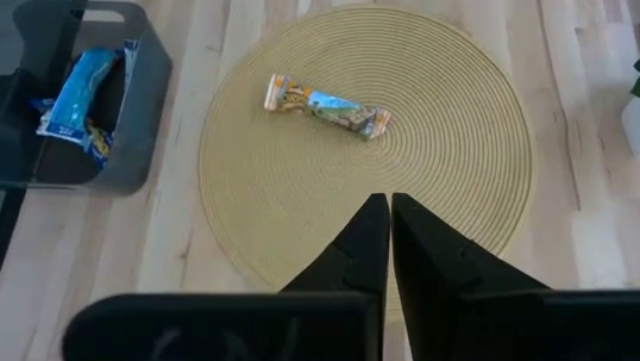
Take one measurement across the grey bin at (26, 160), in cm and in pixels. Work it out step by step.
True size ≈ 19.8 cm
Opposite edges: (68, 188), (80, 1)
Size in pixels = sqrt((80 - 68)^2 + (188 - 1)^2) = 187 px
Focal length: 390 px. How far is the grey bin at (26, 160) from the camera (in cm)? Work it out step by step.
Distance = focal length * true size / size in pixels = 390 * 19.8 / 187 = 41.3 cm
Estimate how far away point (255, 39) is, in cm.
47.5
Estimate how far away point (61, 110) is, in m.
0.387
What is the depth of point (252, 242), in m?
0.392
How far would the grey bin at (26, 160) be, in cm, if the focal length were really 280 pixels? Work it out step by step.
Distance = focal length * true size / size in pixels = 280 * 19.8 / 187 = 29.6 cm
